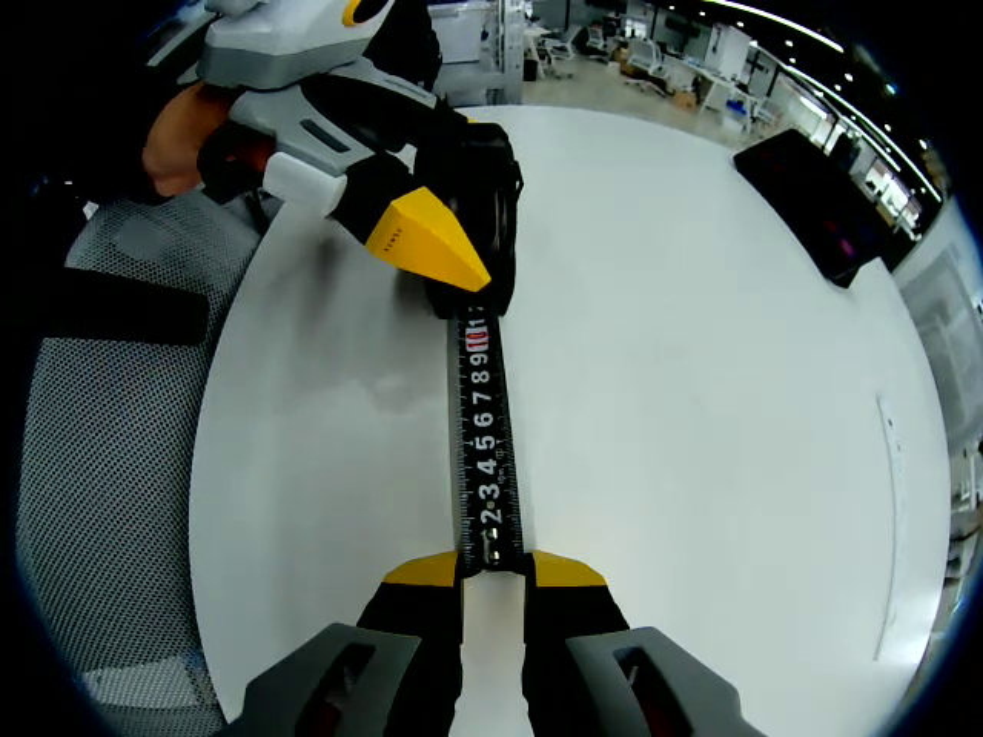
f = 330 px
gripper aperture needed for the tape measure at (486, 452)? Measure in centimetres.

Roughly 2.1 centimetres.

